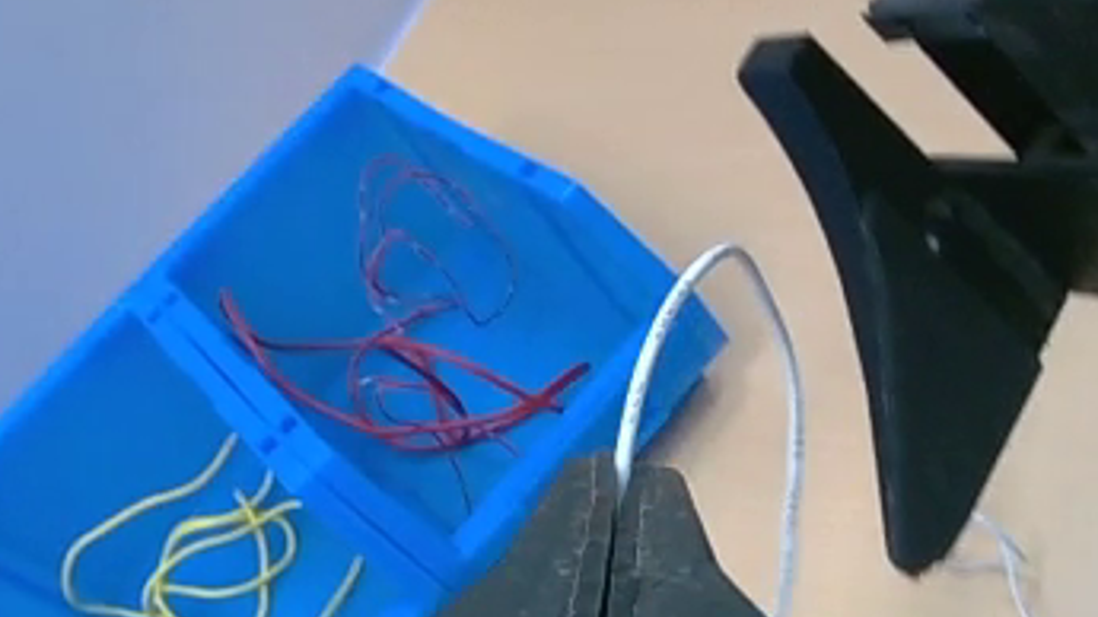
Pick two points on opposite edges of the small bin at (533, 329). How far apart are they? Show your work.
Actual span: about 15.6 cm
Edge pixels: (278, 464), (555, 174)
Span in the image = sqrt((555 - 278)^2 + (464 - 174)^2) = 401 px
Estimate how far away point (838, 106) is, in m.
0.26
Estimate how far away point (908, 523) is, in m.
0.28
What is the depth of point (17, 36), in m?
0.64
